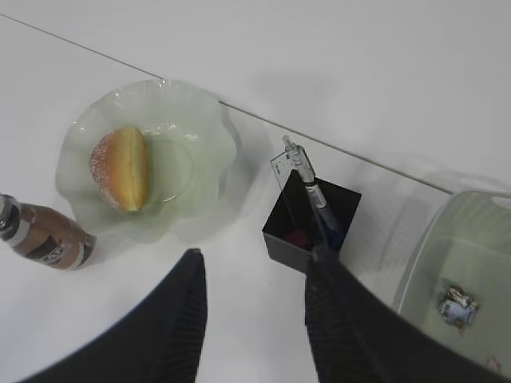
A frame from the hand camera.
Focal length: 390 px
Q: In the wrist image, what vertical offset does the small crumpled scrap seen at <456, 304> have from the end effector's pointing axis?
(a) down by 213 mm (b) up by 213 mm
A: (a) down by 213 mm
Q: Align with the pen seen at <307, 177>: left or right?
(a) right (b) left
A: (a) right
Q: After going 400 mm forward, am I still short of the pen seen at <307, 177>?
(a) Yes (b) No
A: (b) No
Q: Which way should the end effector shift to line up with the small crumpled scrap seen at <456, 304>, left or right?
(a) right (b) left
A: (a) right
